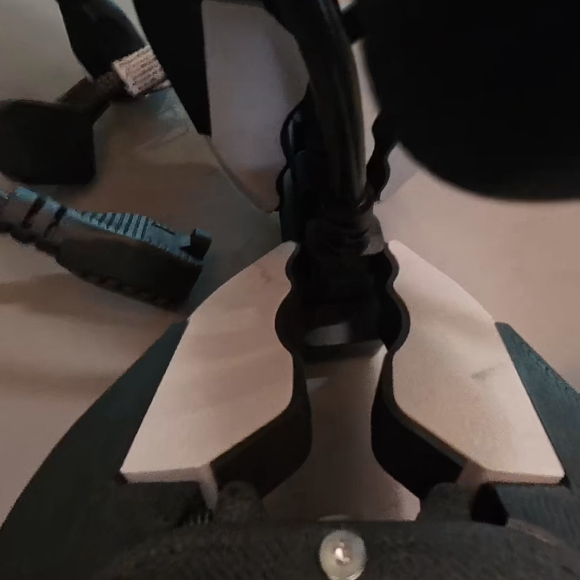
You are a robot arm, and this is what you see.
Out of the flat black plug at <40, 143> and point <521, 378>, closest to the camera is point <521, 378>.
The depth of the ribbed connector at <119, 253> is 14.7 centimeters.
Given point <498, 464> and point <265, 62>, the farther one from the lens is point <265, 62>.
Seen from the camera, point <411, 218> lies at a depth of 18.9 centimeters.
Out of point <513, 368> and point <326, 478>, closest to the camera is point <513, 368>.
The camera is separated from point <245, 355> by 8.6 centimeters.
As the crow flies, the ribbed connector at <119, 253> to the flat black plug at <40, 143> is 7.7 centimeters.
